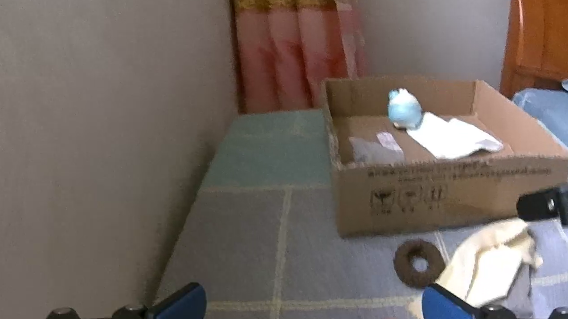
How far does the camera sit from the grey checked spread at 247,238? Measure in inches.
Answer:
~12.3 in
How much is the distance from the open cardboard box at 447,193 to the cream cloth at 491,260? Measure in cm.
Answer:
~7.1 cm
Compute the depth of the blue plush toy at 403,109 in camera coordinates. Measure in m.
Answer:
~0.429 m
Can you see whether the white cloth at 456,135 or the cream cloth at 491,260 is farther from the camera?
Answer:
the white cloth
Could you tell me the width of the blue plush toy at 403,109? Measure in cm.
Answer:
~4.8 cm
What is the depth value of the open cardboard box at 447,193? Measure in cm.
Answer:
~27.8 cm
